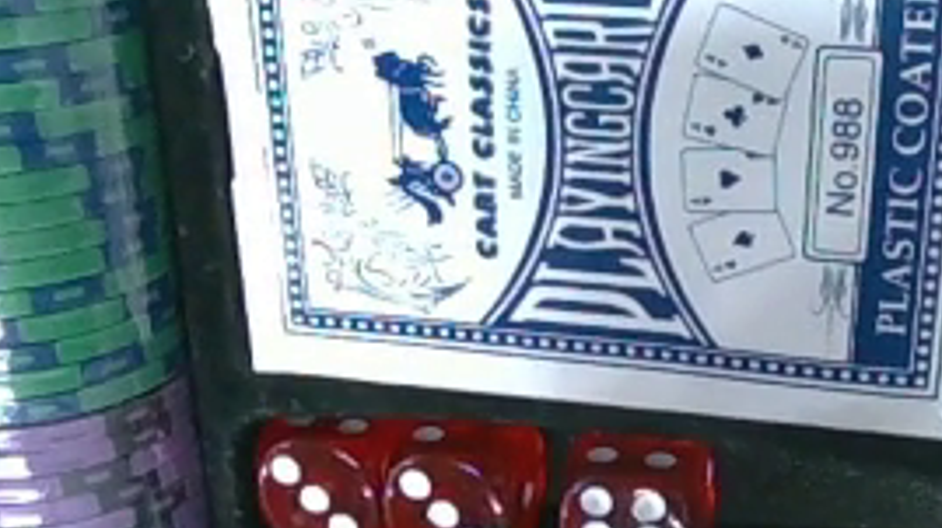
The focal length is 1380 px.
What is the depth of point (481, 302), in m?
0.163
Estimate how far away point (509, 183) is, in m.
0.156
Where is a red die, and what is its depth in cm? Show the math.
Pixel: (639, 491)
Endpoints: (561, 507), (710, 522)
Apparent size = √((710 − 561)² + (522 − 507)²) = 150 px
Real size ≈ 1.9 cm
Distance = focal length × real size ÷ apparent size = 1380 × 1.9 ÷ 150 = 17.5 cm
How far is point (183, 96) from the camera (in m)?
0.162
